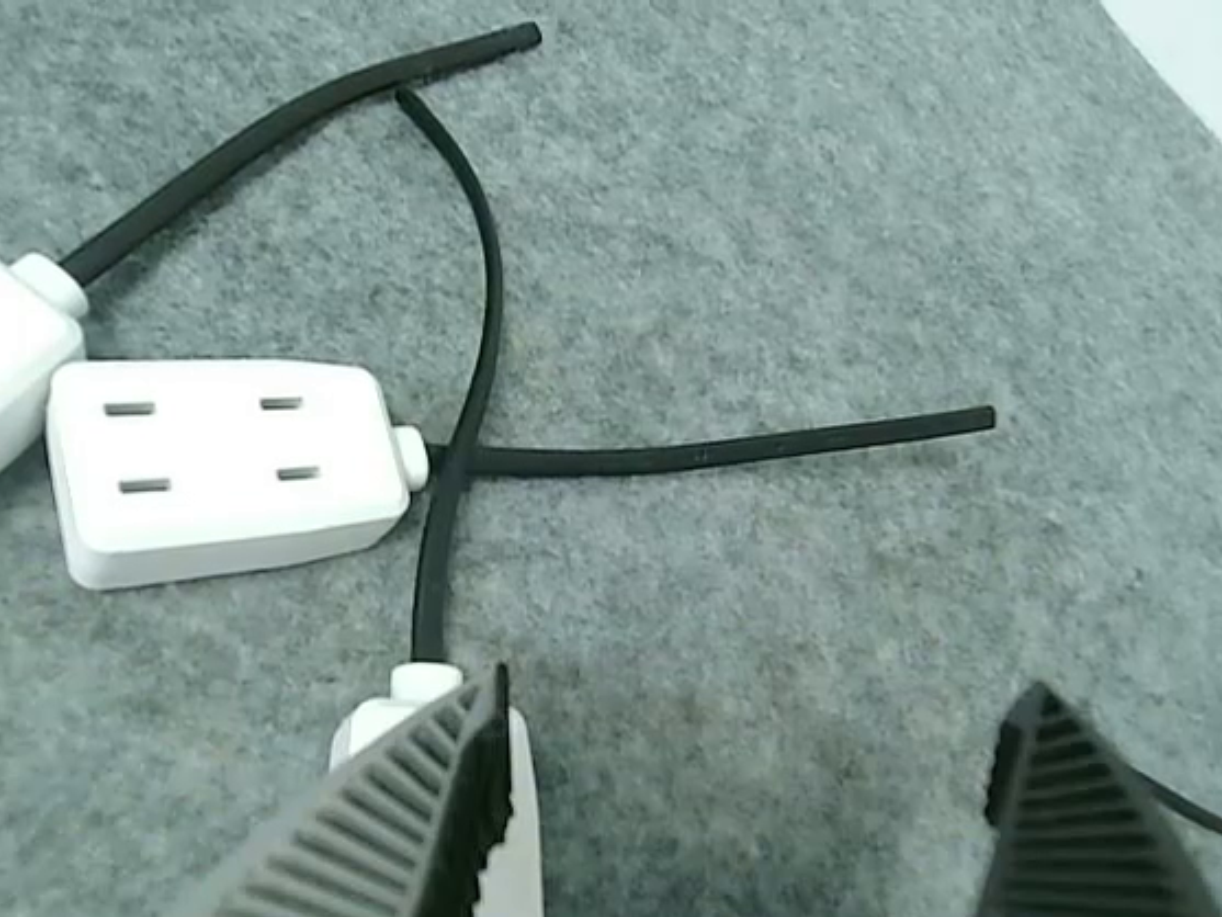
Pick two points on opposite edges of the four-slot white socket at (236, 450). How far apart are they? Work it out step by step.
Physical span ≈ 3.3 cm
Endpoints: (228, 360), (249, 572)
Apparent span = √((249 − 228)² + (572 − 360)²) = 213 px
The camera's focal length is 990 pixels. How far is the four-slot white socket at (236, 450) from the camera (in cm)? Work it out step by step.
Distance = focal length × physical span / apparent span = 990 × 3.3 / 213 = 15.3 cm
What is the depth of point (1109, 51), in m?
0.36
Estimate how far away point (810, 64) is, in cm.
27.6
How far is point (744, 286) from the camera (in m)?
0.23
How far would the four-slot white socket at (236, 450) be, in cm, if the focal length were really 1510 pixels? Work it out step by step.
Distance = focal length × physical span / apparent span = 1510 × 3.3 / 213 = 23.4 cm
